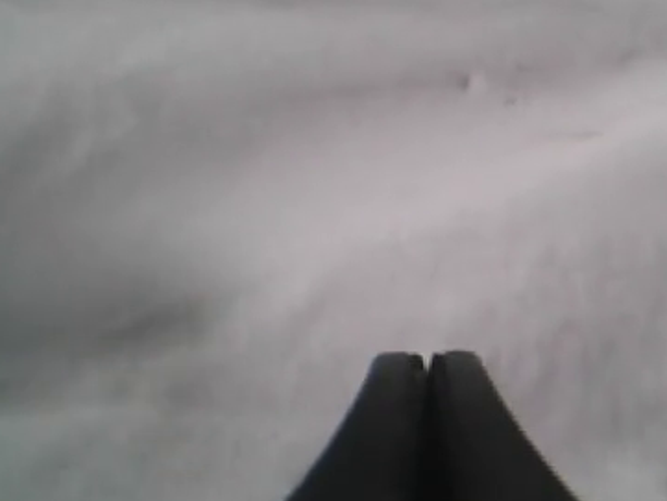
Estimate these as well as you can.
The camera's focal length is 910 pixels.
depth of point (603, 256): 15.7 cm
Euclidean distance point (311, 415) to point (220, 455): 1.7 cm
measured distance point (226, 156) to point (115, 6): 3.3 cm
